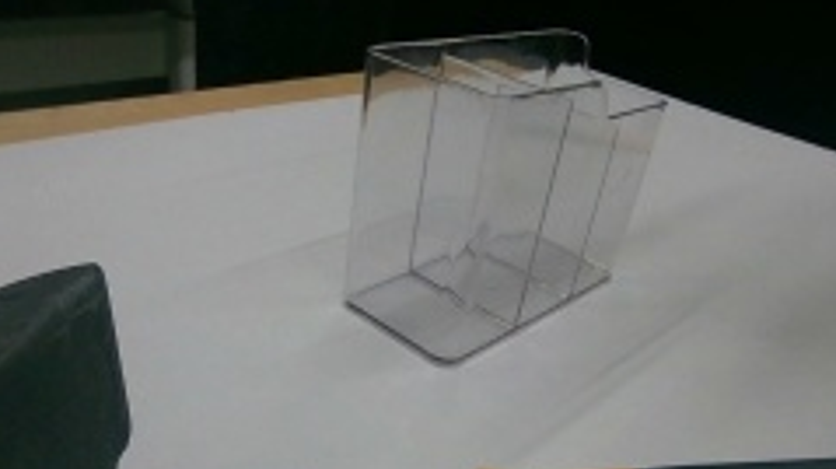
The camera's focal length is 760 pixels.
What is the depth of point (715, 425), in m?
0.280
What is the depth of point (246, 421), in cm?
24.1
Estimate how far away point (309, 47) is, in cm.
184.9
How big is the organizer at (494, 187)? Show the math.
Physical size ~ 13.5 cm
Edges: (492, 346), (521, 32)
Size in the image = sqrt((521 - 492)**2 + (346 - 32)**2) = 315 px
